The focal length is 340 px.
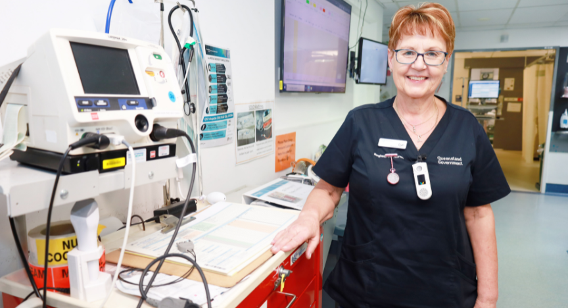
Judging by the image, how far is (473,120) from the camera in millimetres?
1144

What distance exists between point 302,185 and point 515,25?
17.0 feet

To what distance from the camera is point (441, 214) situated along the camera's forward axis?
1037 millimetres

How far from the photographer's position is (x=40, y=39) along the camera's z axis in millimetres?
686

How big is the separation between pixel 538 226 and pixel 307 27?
3.39 metres

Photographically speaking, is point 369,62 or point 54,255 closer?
point 54,255

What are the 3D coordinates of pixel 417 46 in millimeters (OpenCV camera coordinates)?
(427, -343, 1097)

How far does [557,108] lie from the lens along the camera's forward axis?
4844mm

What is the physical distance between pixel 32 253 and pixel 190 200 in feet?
1.71

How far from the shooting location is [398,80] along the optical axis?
113cm

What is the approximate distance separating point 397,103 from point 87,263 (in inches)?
40.1

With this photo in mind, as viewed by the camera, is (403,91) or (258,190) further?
(258,190)

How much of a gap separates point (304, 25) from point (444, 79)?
13.7 ft

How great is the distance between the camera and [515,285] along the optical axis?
2.54 meters

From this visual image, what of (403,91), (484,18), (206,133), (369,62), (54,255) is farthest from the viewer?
(484,18)

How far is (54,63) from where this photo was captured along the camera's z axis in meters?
0.67

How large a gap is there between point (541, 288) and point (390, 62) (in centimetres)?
237

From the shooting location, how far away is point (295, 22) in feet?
7.29

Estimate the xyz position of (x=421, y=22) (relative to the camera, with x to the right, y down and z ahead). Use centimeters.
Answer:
(44, -42, 109)

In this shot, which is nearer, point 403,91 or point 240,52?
point 403,91

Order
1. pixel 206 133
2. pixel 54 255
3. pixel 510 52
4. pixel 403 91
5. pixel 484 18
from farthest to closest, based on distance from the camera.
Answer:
1. pixel 510 52
2. pixel 484 18
3. pixel 206 133
4. pixel 403 91
5. pixel 54 255

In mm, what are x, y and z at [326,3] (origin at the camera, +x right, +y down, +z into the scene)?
(325, -1152, 2637)

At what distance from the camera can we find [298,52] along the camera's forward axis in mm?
2311
